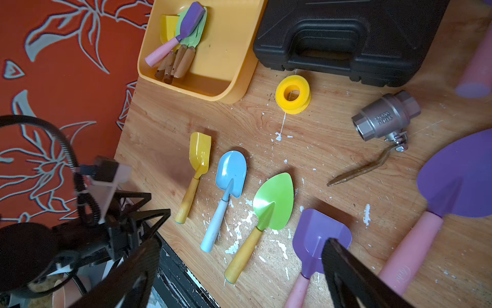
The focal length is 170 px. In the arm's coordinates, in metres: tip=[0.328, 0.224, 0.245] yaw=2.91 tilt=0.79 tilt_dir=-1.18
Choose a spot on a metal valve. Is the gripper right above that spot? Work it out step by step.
Metal valve: at (386, 117)
Where the gripper would land: (310, 202)
Error right in the picture ≈ 0.103 m
Error up in the picture ≈ 0.108 m
Picture right, in the arm's axes = (cos(yaw), sin(yaw)) = (cos(2.91), sin(2.91)) = (-0.973, 0.230)
Picture up, in the arm's axes = (-sin(yaw), cos(yaw)) = (-0.230, -0.973)
Move = error right · picture right + error up · picture up = 0.103 · (-0.973, 0.230) + 0.108 · (-0.230, -0.973) = (-0.125, -0.081) m
New position = tip + move = (0.328, 0.224) + (-0.125, -0.081) = (0.203, 0.143) m
Length of the move = √((-0.125)² + (-0.081)²) = 0.149 m
Lined up (within 0.02 m)? 0.149 ≥ 0.02, so no
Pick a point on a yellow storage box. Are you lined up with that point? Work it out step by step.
Yellow storage box: at (228, 53)
Where the gripper would land: (310, 202)
Error right in the picture ≈ -0.165 m
Error up in the picture ≈ 0.311 m
Picture right, in the arm's axes = (cos(yaw), sin(yaw)) = (cos(2.91), sin(2.91)) = (-0.973, 0.230)
Picture up, in the arm's axes = (-sin(yaw), cos(yaw)) = (-0.230, -0.973)
Move = error right · picture right + error up · picture up = -0.165 · (-0.973, 0.230) + 0.311 · (-0.230, -0.973) = (0.089, -0.341) m
New position = tip + move = (0.328, 0.224) + (0.089, -0.341) = (0.417, -0.117) m
Length of the move = √(0.089² + (-0.341)²) = 0.352 m
Lined up (within 0.02 m)? 0.352 ≥ 0.02, so no
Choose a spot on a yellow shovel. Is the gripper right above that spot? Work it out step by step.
Yellow shovel: at (199, 157)
Where the gripper would land: (310, 202)
Error right in the picture ≈ -0.241 m
Error up in the picture ≈ 0.083 m
Picture right, in the arm's axes = (cos(yaw), sin(yaw)) = (cos(2.91), sin(2.91)) = (-0.973, 0.230)
Picture up, in the arm's axes = (-sin(yaw), cos(yaw)) = (-0.230, -0.973)
Move = error right · picture right + error up · picture up = -0.241 · (-0.973, 0.230) + 0.083 · (-0.230, -0.973) = (0.215, -0.136) m
New position = tip + move = (0.328, 0.224) + (0.215, -0.136) = (0.543, 0.088) m
Length of the move = √(0.215² + (-0.136)²) = 0.254 m
Lined up (within 0.02 m)? 0.254 ≥ 0.02, so no
